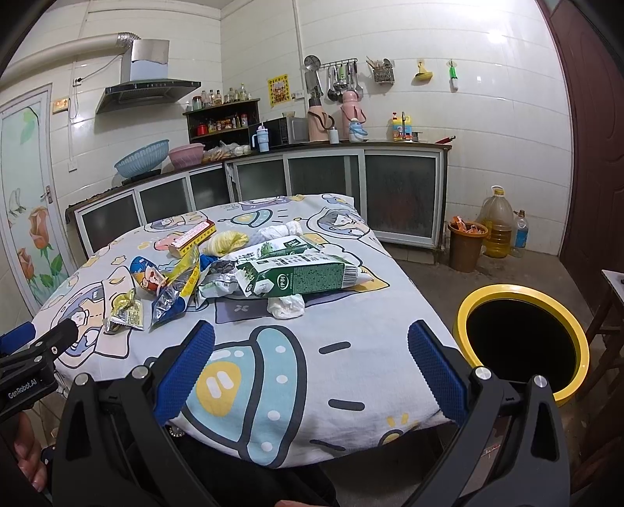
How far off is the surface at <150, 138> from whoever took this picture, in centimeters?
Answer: Estimated at 175.5 centimeters.
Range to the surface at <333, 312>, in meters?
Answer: Estimated at 0.281 meters.
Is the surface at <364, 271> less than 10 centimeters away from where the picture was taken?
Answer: No.
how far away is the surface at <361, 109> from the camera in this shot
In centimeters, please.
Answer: 160.0 centimeters.
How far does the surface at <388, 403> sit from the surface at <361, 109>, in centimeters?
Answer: roughly 192.8 centimeters
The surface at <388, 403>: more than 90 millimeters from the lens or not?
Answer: Yes.
